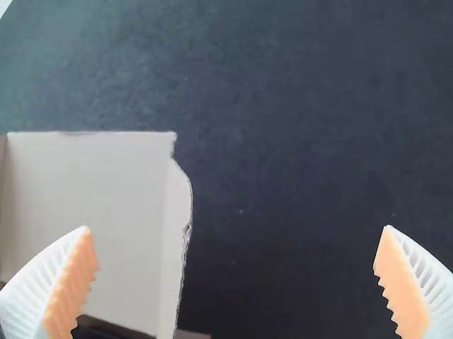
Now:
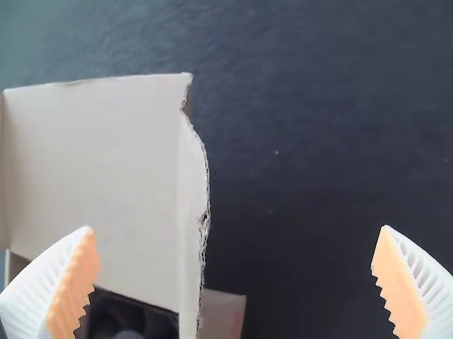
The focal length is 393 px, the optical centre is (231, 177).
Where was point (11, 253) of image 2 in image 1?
[1, 281]
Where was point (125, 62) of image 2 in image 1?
[110, 125]
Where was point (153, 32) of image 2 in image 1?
[137, 99]
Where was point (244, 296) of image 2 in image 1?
[210, 335]
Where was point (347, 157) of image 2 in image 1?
[303, 215]
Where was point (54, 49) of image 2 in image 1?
[45, 105]
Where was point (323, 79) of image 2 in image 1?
[284, 147]
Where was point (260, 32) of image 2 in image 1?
[231, 104]
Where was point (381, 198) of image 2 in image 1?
[332, 249]
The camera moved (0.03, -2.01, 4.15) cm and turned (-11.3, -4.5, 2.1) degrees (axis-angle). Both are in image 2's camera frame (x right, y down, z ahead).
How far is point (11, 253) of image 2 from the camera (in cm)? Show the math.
Match in image 1: (1, 281)
Lens distortion: too large to triangulate
Depth by eye ≈ 24.8 cm
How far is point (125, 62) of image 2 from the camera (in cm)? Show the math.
Match in image 1: (110, 125)
Lens distortion: too large to triangulate
Depth by eye ≈ 36.4 cm
